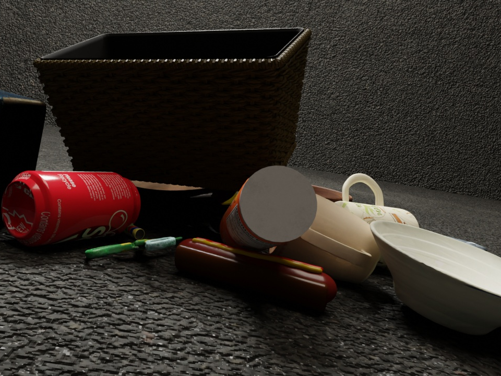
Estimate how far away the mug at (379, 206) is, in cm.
61.7
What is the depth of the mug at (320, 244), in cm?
52.1
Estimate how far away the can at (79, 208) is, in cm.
51.5
